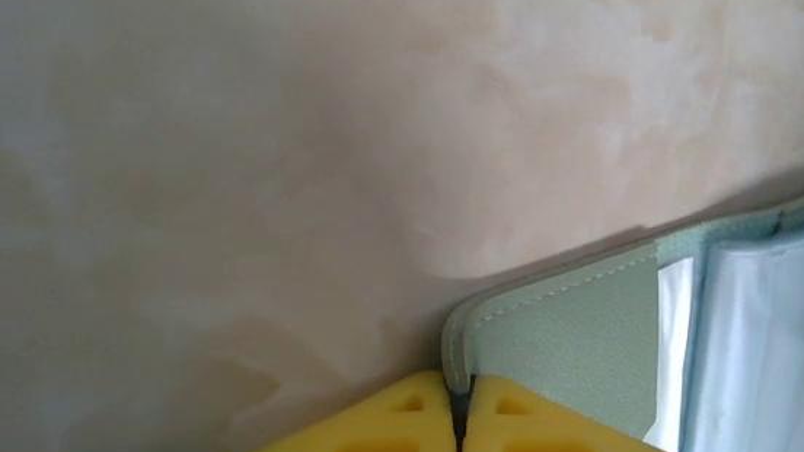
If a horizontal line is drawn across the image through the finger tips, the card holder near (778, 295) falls above it.
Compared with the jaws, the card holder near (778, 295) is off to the right.
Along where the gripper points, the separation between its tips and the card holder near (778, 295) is 4.5 cm.
